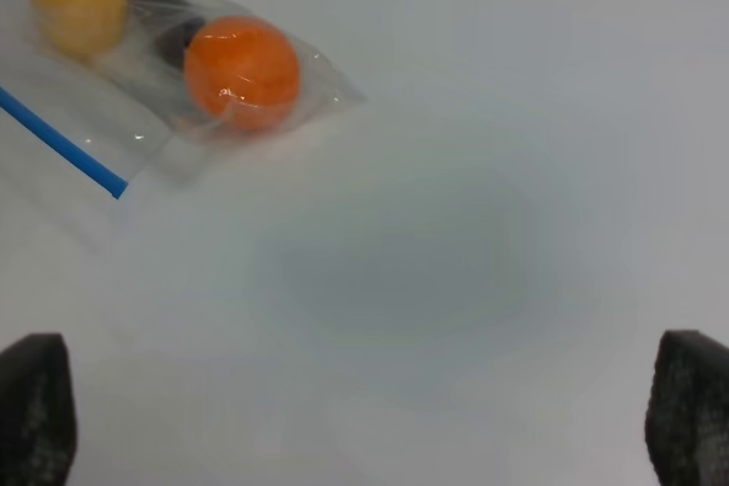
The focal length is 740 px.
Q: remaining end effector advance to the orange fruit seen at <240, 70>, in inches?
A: 14.8 in
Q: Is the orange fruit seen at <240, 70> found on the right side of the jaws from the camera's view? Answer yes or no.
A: no
